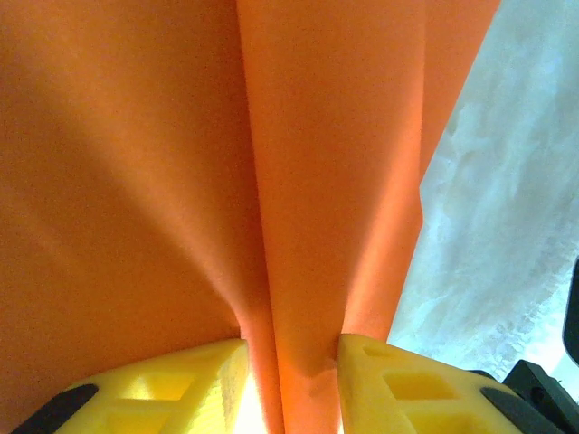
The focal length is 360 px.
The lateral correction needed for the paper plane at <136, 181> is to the left.
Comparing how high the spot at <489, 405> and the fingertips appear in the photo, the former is lower.
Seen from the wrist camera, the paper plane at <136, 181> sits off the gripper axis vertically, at 5.2 cm up.
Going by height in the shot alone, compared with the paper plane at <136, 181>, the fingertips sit lower.
